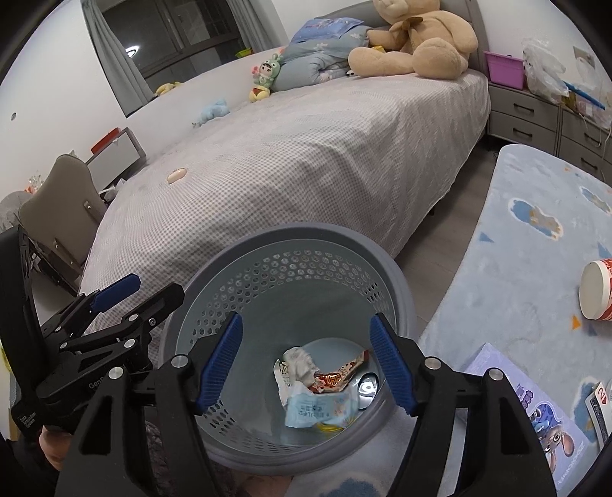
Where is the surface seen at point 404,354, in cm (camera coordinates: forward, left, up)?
(8.4, -4.0, -4.0)

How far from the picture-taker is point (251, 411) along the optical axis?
0.993 feet

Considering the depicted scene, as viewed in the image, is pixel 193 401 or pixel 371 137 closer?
pixel 193 401

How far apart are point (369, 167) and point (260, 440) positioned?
0.47 metres

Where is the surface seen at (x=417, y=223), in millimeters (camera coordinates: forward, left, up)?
(654, -335, 101)

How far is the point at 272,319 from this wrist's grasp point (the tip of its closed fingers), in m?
0.26

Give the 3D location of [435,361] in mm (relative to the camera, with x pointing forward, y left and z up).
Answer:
(74, -50, -41)

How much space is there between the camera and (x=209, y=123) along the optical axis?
1213mm

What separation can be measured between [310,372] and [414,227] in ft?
1.66

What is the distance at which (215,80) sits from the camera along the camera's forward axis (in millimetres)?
1288

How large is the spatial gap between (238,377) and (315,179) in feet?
1.13

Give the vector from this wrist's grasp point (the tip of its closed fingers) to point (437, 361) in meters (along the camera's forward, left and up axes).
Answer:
(-0.055, -0.050, -0.005)

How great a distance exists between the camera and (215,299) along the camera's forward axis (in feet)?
0.97

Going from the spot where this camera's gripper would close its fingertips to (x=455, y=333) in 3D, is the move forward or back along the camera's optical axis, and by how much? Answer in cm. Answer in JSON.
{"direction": "forward", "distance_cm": 2.4}

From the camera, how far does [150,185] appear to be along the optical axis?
0.55 meters

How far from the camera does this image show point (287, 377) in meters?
0.38

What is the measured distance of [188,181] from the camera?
1.319 feet

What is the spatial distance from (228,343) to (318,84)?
139.1 centimetres

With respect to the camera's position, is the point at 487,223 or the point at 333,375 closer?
the point at 487,223

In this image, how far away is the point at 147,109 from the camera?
1.10 meters

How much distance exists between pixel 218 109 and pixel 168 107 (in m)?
0.39

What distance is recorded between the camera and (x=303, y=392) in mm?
347

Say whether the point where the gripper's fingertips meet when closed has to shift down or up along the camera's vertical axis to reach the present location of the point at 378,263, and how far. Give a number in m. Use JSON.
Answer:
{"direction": "up", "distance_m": 0.030}

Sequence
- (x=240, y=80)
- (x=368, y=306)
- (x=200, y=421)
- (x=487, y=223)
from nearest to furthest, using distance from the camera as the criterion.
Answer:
1. (x=200, y=421)
2. (x=487, y=223)
3. (x=368, y=306)
4. (x=240, y=80)

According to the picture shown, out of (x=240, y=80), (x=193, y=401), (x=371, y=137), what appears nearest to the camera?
(x=193, y=401)

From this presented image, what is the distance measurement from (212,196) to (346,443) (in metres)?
0.34

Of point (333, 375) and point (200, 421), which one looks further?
point (333, 375)
